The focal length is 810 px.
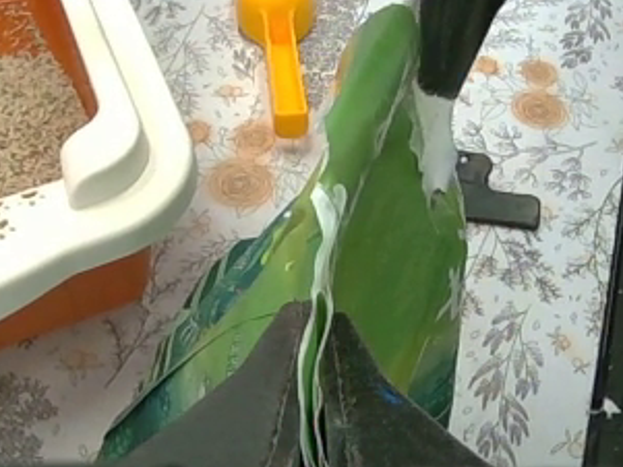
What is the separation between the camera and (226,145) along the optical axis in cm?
54.3

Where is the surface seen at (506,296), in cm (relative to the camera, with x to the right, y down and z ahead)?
(11.4, 3.7, 47.3)

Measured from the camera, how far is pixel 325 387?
4.09 inches

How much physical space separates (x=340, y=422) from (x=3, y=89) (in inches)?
20.23

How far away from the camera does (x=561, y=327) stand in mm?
460

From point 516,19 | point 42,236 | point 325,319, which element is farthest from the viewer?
point 516,19

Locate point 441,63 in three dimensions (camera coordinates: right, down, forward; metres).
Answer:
(0.035, -0.046, 0.217)

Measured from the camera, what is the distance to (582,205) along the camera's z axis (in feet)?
1.701

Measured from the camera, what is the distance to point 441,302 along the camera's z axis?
233mm

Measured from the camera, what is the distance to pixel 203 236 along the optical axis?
0.494 metres

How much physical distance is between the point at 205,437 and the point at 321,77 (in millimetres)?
521

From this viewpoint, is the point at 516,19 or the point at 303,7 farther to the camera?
the point at 516,19

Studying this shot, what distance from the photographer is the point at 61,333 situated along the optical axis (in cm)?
45.0

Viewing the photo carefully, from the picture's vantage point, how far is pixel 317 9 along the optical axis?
2.097 ft

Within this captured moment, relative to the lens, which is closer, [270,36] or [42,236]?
[42,236]

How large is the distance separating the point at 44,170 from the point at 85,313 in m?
0.115

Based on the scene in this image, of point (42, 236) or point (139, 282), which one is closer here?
point (42, 236)

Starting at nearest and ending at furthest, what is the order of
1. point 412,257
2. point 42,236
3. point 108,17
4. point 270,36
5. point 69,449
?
point 412,257 < point 42,236 < point 69,449 < point 108,17 < point 270,36

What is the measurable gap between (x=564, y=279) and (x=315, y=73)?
0.234 meters

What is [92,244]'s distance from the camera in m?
0.351

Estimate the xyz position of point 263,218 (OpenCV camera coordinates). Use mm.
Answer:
(-29, -10, 505)

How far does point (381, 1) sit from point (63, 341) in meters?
0.373

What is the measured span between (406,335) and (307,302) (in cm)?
7.9
